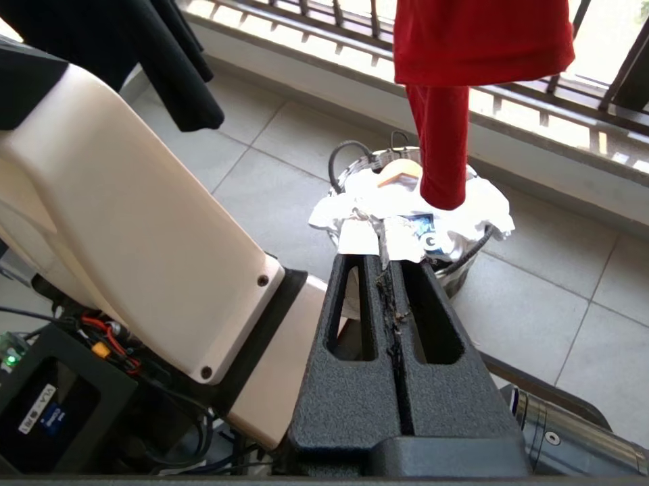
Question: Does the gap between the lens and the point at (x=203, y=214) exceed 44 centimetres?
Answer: no

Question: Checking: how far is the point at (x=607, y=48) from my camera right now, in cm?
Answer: Maybe 93.1 centimetres.

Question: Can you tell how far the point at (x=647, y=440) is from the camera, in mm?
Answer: Estimated at 967 millimetres.

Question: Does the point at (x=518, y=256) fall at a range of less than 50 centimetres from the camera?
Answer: no

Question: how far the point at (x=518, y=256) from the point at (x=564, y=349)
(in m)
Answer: Somewhere around 0.278 metres.

